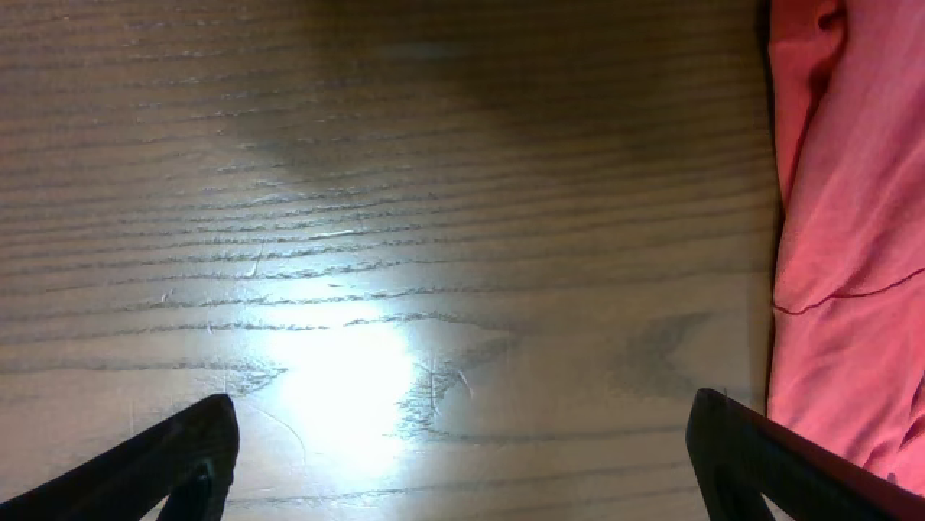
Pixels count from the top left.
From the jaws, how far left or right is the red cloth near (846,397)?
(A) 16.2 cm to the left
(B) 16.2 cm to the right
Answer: B
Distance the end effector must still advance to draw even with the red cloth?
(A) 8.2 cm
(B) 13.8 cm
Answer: A
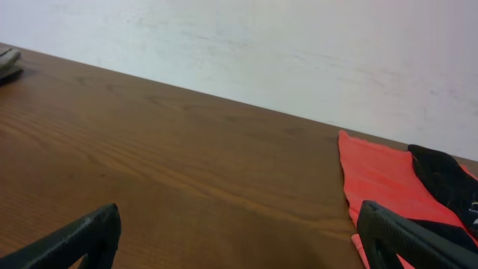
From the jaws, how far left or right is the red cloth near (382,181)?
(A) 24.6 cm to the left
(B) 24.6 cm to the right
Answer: B
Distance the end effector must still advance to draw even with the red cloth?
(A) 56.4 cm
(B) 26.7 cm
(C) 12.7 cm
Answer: B
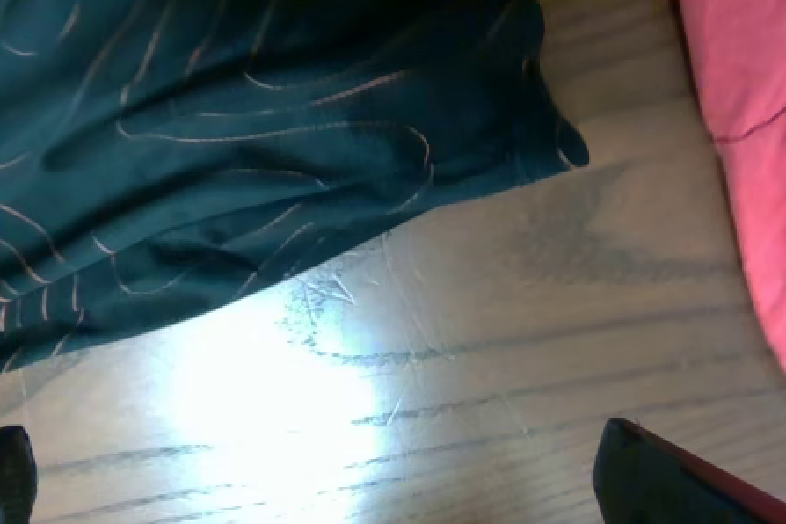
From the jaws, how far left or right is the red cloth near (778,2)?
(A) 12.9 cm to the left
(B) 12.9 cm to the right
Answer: B
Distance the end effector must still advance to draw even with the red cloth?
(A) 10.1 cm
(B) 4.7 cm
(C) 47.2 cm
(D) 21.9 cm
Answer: A
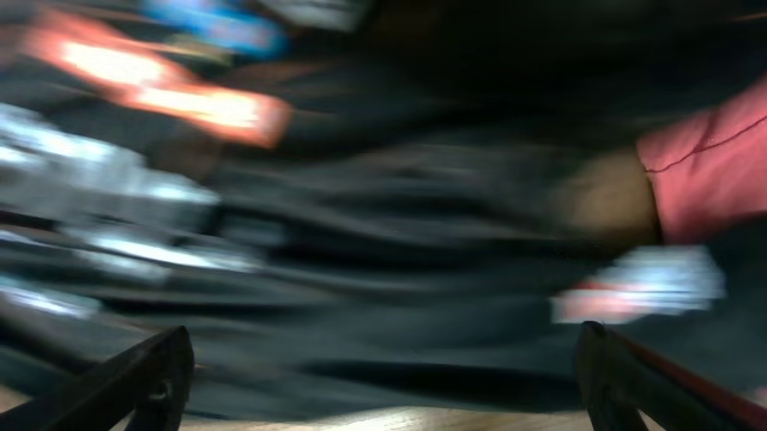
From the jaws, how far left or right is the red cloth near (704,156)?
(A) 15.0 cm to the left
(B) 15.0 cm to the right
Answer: B
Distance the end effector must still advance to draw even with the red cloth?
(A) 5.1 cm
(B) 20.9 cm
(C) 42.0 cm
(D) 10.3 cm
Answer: D
